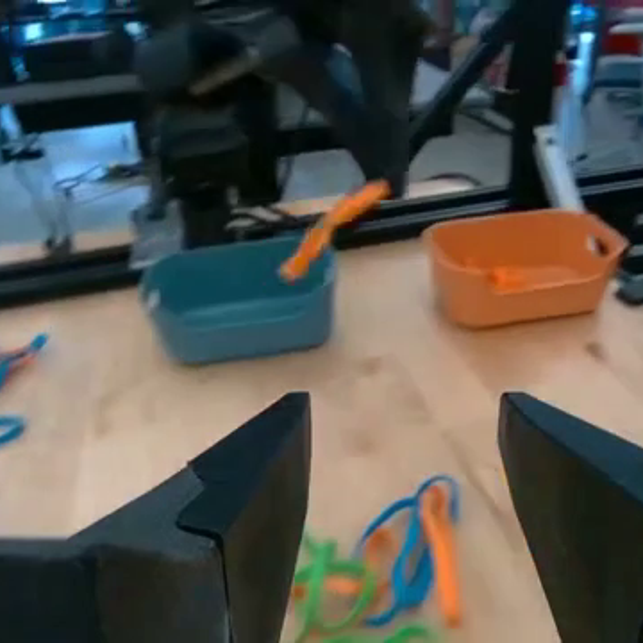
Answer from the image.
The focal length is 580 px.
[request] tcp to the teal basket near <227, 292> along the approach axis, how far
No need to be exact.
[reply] 40 centimetres
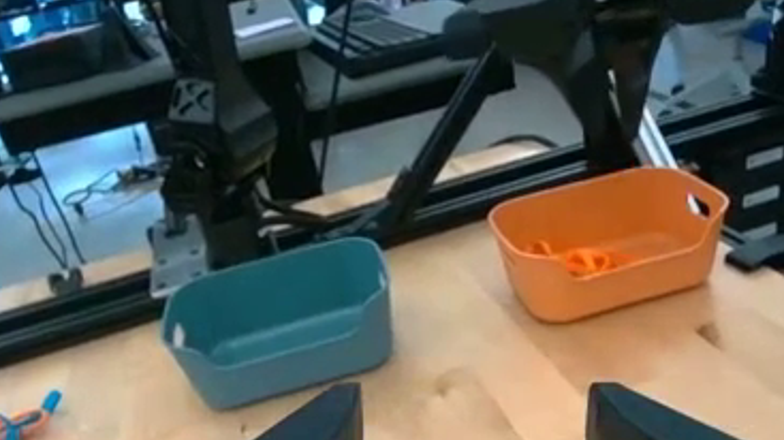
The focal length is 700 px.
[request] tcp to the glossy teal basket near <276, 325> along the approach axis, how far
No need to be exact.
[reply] 40 centimetres
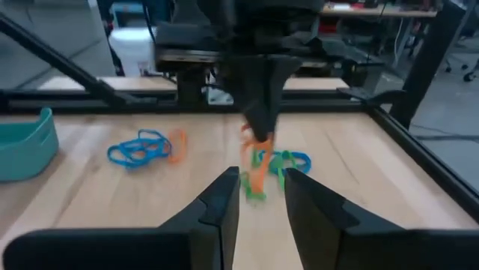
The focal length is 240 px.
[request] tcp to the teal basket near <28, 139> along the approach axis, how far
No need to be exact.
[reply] 18 centimetres
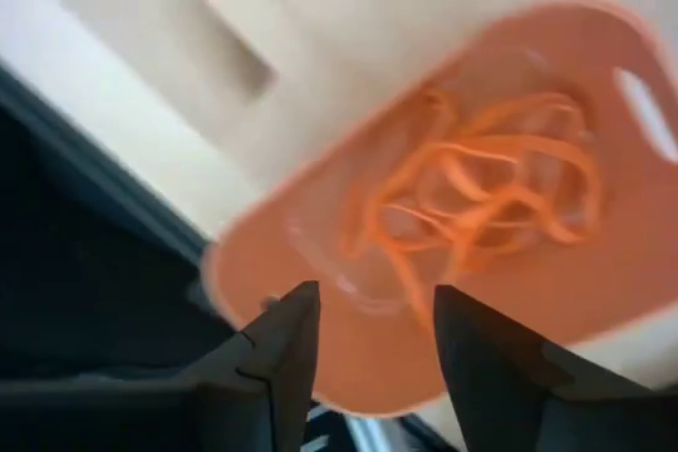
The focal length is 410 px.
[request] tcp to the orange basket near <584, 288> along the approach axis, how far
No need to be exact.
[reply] 3 centimetres
